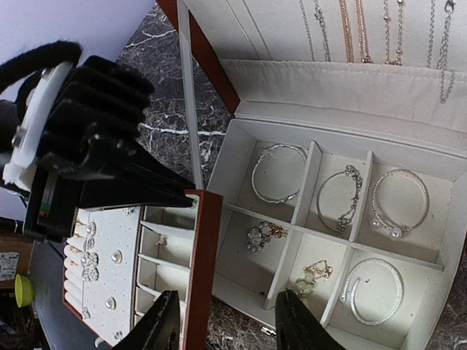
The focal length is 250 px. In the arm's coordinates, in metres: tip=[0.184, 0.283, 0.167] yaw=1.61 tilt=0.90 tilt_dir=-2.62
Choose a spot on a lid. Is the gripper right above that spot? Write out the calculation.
Lid: pixel (261, 43)
Where the gripper would land: (309, 273)
Offset right in the image ≈ 0.011 m (measured parallel to the ground, though from here the point appears left of the landing spot)
Offset up in the image ≈ 0.169 m
Image right, in the arm's axes = (cos(yaw), sin(yaw)) = (cos(1.61), sin(1.61)) = (-0.039, 0.999)
Image up, in the arm's axes = (-sin(yaw), cos(yaw)) = (-0.999, -0.039)
Move = offset right × image right + offset up × image up = 0.011 × (-0.039, 0.999) + 0.169 × (-0.999, -0.039) = (-0.169, 0.004) m
New position = tip + move = (0.184, 0.283) + (-0.169, 0.004) = (0.015, 0.287) m
Distance to move = √((-0.169)² + 0.004²) = 0.169 m
Lined up (within 0.02 m)? 0.169 ≥ 0.02, so no
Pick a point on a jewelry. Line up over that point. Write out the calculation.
Jewelry: pixel (376, 222)
Where the gripper would land: (309, 273)
Offset right in the image ≈ 0.067 m
Offset up in the image ≈ 0.040 m
Image right, in the arm's axes = (cos(yaw), sin(yaw)) = (cos(1.61), sin(1.61)) = (-0.039, 0.999)
Image up, in the arm's axes = (-sin(yaw), cos(yaw)) = (-0.999, -0.039)
Move = offset right × image right + offset up × image up = 0.067 × (-0.039, 0.999) + 0.040 × (-0.999, -0.039) = (-0.043, 0.065) m
New position = tip + move = (0.184, 0.283) + (-0.043, 0.065) = (0.141, 0.348) m
Distance to move = √((-0.043)² + 0.065²) = 0.078 m
Lined up to begin with (within 0.02 m)? 0.078 ≥ 0.02, so no
